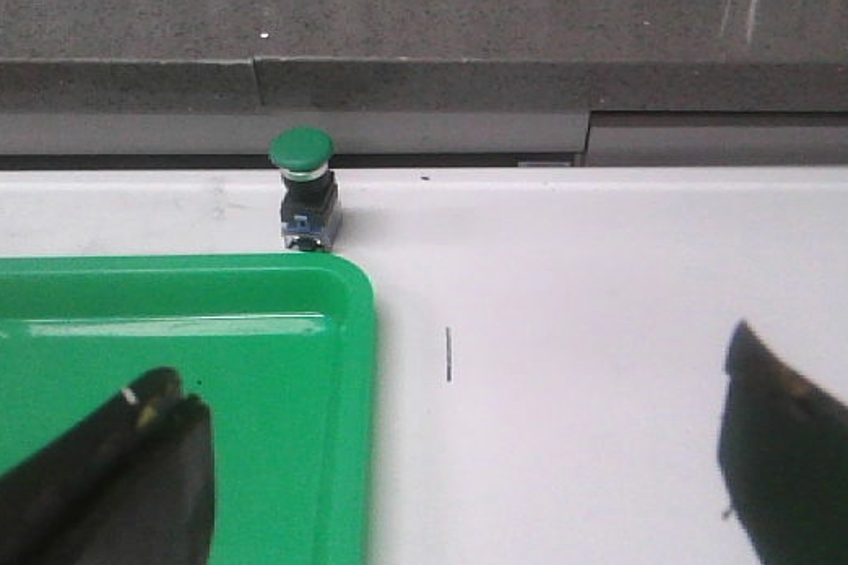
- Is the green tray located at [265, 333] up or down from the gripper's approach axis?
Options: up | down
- down
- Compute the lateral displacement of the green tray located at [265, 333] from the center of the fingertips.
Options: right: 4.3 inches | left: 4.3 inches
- left: 4.3 inches
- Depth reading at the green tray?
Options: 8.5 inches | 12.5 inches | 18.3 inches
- 18.3 inches
